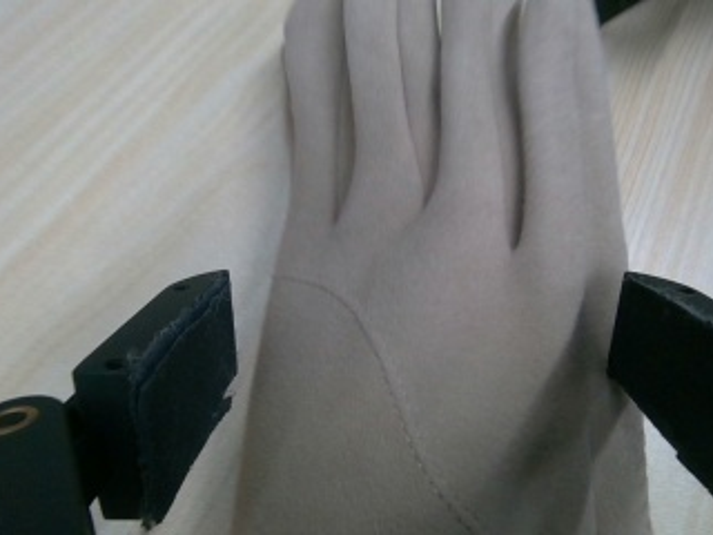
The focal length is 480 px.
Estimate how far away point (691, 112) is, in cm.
17.1
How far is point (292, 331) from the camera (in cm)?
11.2
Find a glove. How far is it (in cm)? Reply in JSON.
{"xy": [433, 168], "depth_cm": 14.2}
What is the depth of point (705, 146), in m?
0.17
